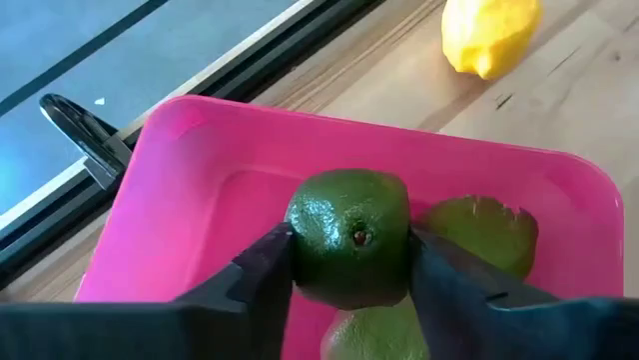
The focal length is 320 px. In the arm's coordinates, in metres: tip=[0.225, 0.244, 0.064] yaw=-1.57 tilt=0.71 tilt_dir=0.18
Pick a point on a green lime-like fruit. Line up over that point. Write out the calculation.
Green lime-like fruit: at (348, 235)
Spot straight below the gripper: (351, 239)
Offset right in the picture: about 0.001 m
Offset up in the picture: about -0.002 m
Picture right, in the arm's axes = (cos(yaw), sin(yaw)) = (cos(-1.57), sin(-1.57)) = (0.001, -1.000)
Picture up, in the arm's axes = (-sin(yaw), cos(yaw)) = (1.000, 0.001)
Move = offset right * picture right + offset up * picture up = 0.001 * (0.001, -1.000) + (-0.002) * (1.000, 0.001) = (-0.002, -0.001) m
New position = tip + move = (0.225, 0.244) + (-0.002, -0.001) = (0.223, 0.243) m
Length of the move = sqrt((-0.002)^2 + (-0.001)^2) = 0.002 m
Already lined up (within 0.02 m)? 0.002 < 0.02, so yes
